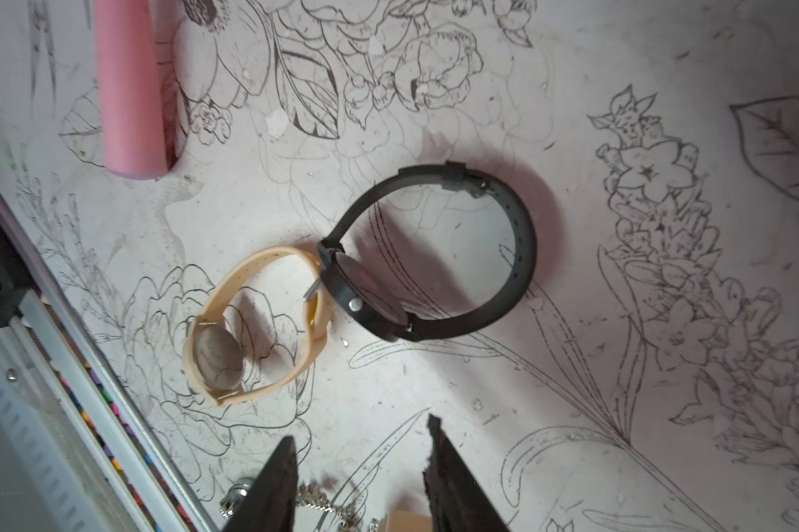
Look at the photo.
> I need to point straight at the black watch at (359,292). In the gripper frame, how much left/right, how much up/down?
0.2 centimetres left; 3.3 centimetres up.
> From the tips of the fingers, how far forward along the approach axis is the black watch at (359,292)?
3.1 centimetres.
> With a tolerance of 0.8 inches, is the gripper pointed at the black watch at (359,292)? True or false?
False.
